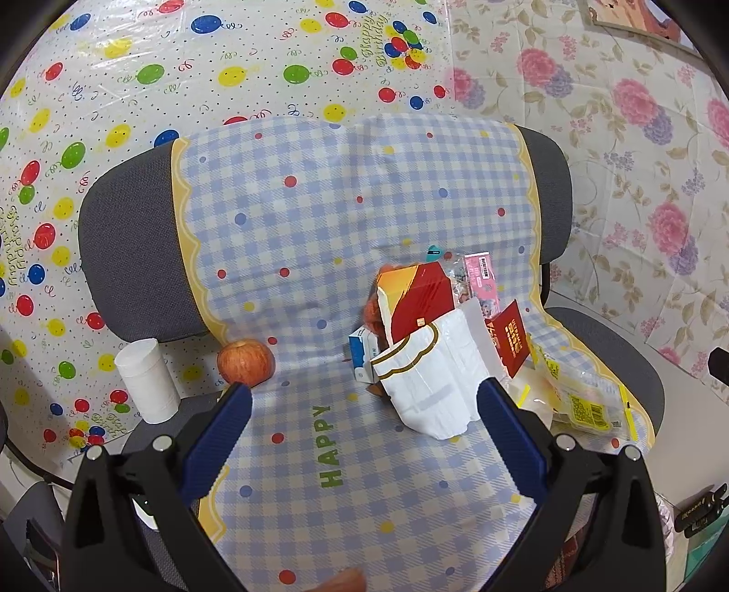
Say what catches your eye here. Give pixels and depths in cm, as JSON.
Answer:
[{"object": "red apple", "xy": [247, 361], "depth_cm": 35.2}, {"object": "blue checked sheet", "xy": [319, 456], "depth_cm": 26.8}, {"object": "white paper roll", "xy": [146, 386], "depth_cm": 27.5}, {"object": "white plastic bag", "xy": [433, 383], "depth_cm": 26.3}]

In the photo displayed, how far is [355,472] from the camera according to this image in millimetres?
247

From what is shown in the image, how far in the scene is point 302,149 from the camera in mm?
308

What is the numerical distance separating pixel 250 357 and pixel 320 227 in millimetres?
196

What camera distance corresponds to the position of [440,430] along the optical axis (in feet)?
0.868

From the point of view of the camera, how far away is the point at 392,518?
0.657 feet

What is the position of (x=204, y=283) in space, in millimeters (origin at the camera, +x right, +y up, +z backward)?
(-206, 31, -321)

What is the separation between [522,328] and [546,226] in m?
0.242

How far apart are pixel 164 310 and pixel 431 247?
1.296 ft

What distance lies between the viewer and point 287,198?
0.319 metres

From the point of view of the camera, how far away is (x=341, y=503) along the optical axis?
219 mm

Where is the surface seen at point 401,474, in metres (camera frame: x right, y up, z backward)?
(0.037, -0.163, -0.236)

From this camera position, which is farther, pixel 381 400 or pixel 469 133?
pixel 469 133

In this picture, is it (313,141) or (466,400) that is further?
(313,141)

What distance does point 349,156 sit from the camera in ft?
1.069

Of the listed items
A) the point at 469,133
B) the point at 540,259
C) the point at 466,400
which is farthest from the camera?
the point at 540,259

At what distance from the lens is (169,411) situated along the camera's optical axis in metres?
0.305

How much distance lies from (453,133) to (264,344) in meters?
0.441
